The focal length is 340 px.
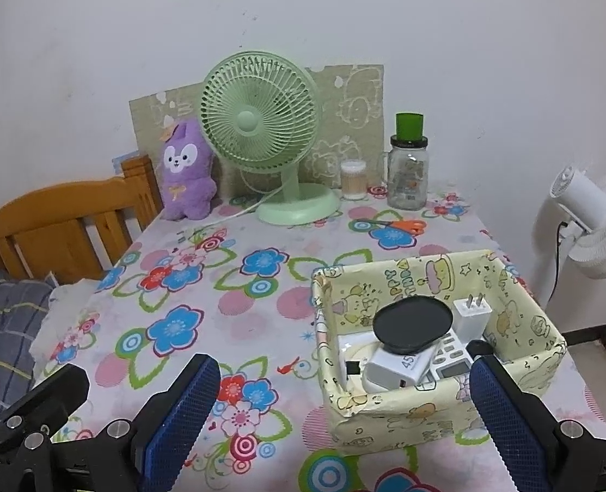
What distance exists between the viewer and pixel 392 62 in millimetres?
616

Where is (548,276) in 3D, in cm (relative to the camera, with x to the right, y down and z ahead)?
(76.6, 8.6, 84.6)

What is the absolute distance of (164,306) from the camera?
18.28 inches

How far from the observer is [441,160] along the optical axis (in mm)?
716

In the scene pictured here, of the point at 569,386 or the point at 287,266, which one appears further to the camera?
the point at 287,266

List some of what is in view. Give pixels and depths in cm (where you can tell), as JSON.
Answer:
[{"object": "green fan", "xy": [264, 139], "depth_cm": 51.5}, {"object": "round black disc", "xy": [414, 324], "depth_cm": 26.4}, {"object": "glass jar", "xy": [407, 177]}, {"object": "yellow patterned box", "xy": [401, 419], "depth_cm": 20.5}, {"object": "white plug adapter", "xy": [471, 313], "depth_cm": 30.7}, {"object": "white charger block", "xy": [395, 367], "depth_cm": 25.0}]

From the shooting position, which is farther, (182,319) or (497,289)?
(182,319)

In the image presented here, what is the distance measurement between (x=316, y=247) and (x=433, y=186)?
359mm

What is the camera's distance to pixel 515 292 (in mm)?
268

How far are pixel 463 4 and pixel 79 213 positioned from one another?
1096 mm

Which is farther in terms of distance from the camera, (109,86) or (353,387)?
(109,86)

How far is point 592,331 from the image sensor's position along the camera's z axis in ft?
3.25

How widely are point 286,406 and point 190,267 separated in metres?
0.32

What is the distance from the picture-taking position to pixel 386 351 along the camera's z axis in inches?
10.45

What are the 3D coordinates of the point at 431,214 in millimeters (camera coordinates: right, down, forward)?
(245, -64, 610)

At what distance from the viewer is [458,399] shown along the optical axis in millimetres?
193

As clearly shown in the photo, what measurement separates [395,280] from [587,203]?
0.58m

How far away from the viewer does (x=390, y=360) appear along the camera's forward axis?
0.845 ft
